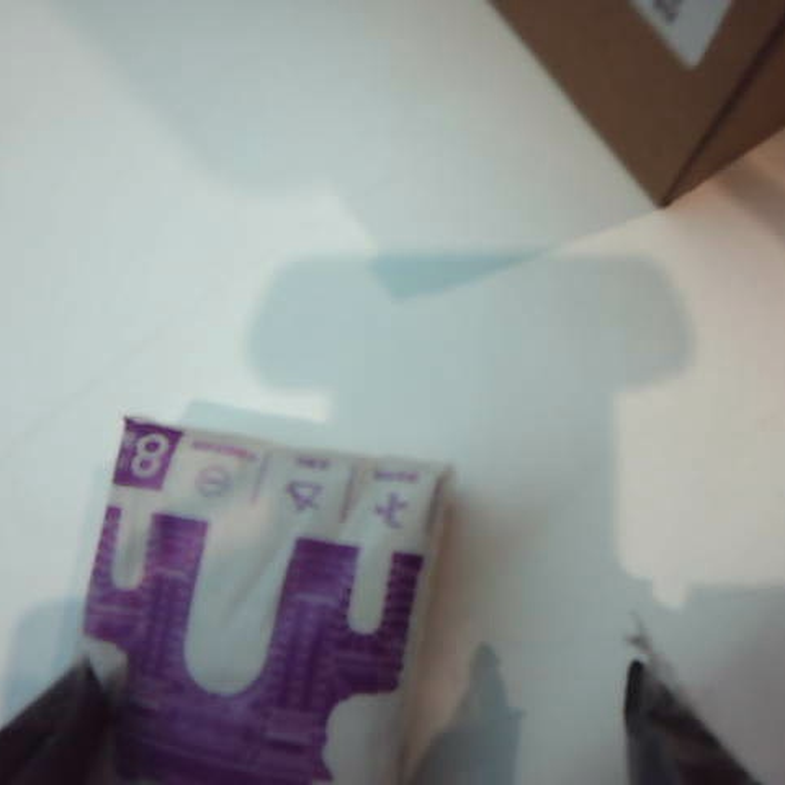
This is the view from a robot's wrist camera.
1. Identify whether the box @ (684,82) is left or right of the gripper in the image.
right
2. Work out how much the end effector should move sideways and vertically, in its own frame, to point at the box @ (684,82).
4.9 centimeters to the right; 6.5 centimeters up
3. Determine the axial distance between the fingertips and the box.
6.4 centimeters
